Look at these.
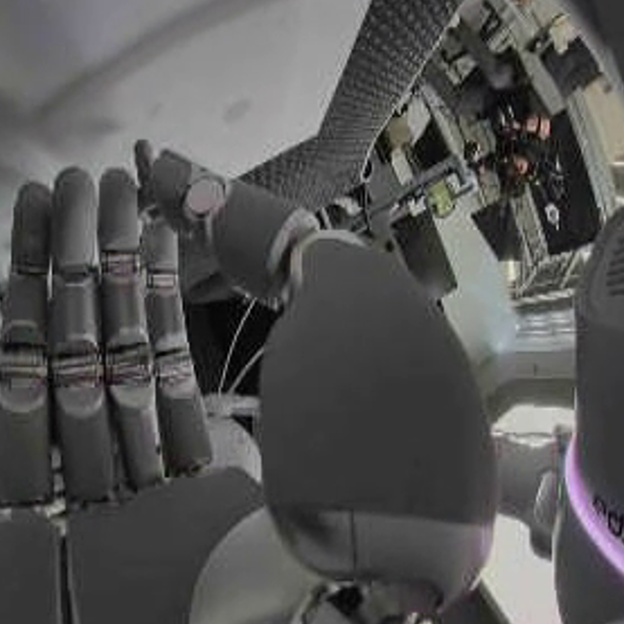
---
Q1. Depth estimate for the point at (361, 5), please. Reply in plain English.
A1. Close to 0.123m.

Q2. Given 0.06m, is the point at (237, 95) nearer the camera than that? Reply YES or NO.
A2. NO.

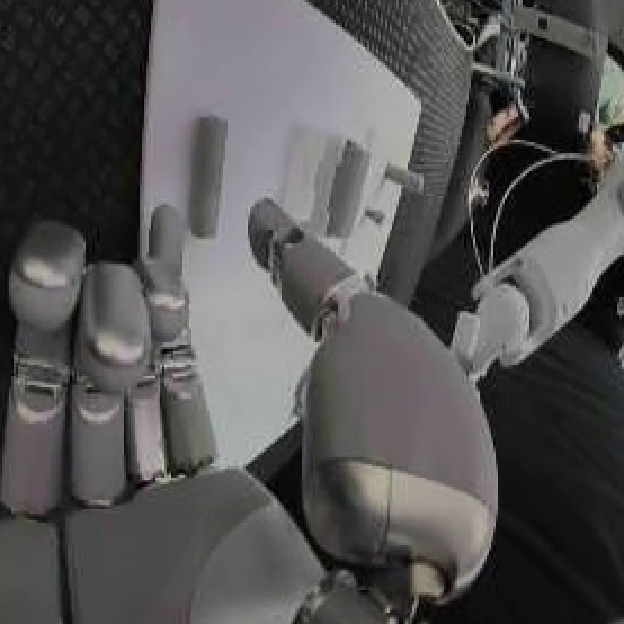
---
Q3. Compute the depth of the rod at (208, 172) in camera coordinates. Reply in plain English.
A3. 0.133m or so.

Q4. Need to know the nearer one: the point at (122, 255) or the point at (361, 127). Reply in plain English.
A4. The point at (122, 255) is closer.

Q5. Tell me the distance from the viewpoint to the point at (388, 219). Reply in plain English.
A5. 0.407m.

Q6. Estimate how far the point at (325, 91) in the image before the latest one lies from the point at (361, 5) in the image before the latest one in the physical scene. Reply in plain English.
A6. Best guess: 0.067m.

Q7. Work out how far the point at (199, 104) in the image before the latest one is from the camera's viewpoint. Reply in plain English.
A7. About 0.118m from the camera.

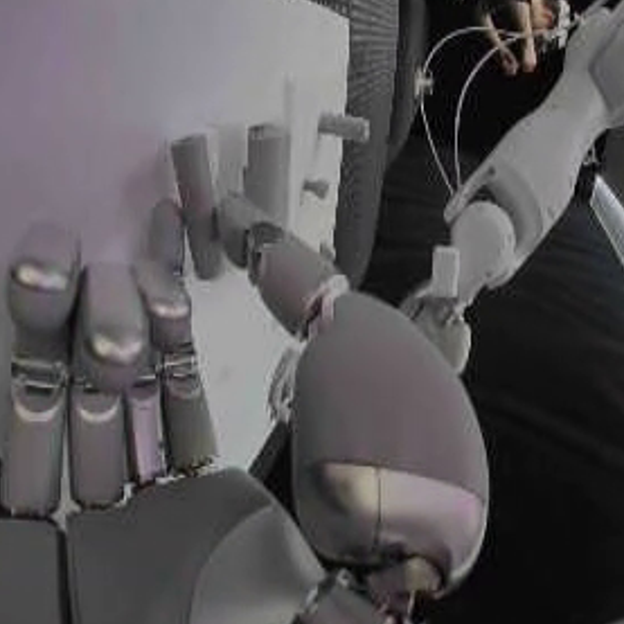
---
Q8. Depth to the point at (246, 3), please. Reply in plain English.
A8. Maybe 0.129m.

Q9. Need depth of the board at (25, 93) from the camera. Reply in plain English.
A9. I'd estimate 0.051m.

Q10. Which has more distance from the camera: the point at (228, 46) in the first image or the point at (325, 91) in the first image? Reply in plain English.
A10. It's the point at (325, 91) in the first image.

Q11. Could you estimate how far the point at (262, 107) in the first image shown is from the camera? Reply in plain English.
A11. That's 0.158m.

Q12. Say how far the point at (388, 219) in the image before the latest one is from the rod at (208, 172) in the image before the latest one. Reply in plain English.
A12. Just about 0.318m.

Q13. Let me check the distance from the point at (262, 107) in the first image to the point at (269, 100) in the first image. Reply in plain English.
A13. Straight line: 0.005m.

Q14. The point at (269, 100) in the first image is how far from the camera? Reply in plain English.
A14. About 0.156m.

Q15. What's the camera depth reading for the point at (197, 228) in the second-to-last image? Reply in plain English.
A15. Depth: 0.143m.

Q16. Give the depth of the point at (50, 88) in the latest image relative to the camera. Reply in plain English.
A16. Roughly 0.058m from the viewpoint.

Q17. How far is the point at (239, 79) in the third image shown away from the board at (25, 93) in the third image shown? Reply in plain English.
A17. ~0.113m

